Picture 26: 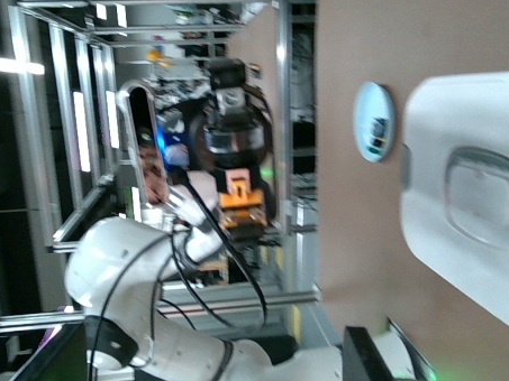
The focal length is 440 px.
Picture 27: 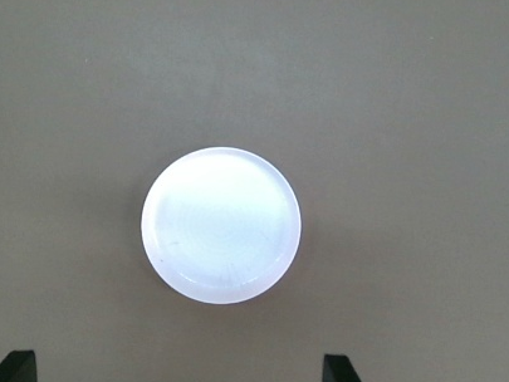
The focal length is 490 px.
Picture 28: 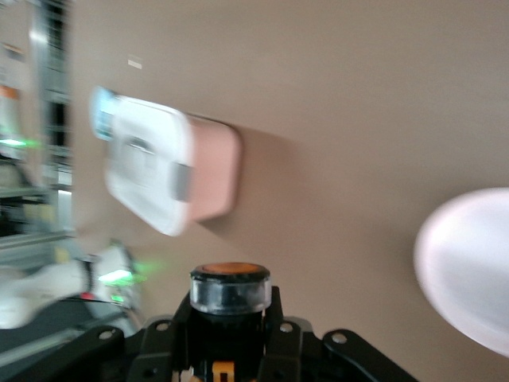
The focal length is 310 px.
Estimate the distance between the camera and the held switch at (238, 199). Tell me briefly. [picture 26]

Maybe 16 in.

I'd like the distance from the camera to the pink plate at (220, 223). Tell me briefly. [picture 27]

It's 23 in away.

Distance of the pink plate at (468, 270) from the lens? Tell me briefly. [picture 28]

Approximately 14 in.

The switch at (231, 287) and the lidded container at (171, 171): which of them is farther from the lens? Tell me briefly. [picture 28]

The lidded container is further away.

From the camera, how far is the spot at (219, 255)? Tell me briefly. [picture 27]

23 in, roughly.

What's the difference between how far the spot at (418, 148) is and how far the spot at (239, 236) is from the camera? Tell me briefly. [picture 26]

Just about 5 in.

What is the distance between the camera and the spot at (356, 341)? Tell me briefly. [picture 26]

That's 5 in.

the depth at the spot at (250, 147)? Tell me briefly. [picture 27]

22 in or so.

